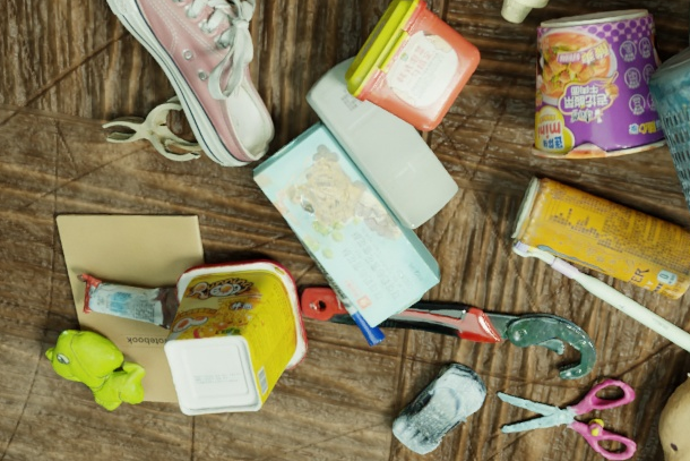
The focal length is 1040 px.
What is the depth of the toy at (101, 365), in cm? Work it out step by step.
Edge pixels: (58, 337), (142, 400)
Real size parallel to the image plane: about 10.6 cm
Size in the image = sqrt((142 - 58)^2 + (400 - 337)^2) = 105 px
Distance = focal length * real size / size in the image = 1040 * 10.6 / 105 = 105.0 cm
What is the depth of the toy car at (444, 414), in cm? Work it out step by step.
Edge pixels: (476, 372), (406, 447)
Real size parallel to the image plane: about 9.6 cm
Size in the image = sqrt((476 - 406)^2 + (447 - 372)^2) = 103 px
Distance = focal length * real size / size in the image = 1040 * 9.6 / 103 = 96.9 cm
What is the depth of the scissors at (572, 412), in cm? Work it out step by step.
Edge pixels: (497, 396), (635, 394)
Real size parallel to the image plane: about 12.7 cm
Size in the image = sqrt((635 - 497)^2 + (396 - 394)^2) = 138 px
Distance = focal length * real size / size in the image = 1040 * 12.7 / 138 = 95.7 cm
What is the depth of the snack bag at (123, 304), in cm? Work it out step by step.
Edge pixels: (84, 294), (176, 308)
Real size parallel to the image plane: about 9.0 cm
Size in the image = sqrt((176 - 84)^2 + (308 - 294)^2) = 93 px
Distance = focal length * real size / size in the image = 1040 * 9.0 / 93 = 100.6 cm
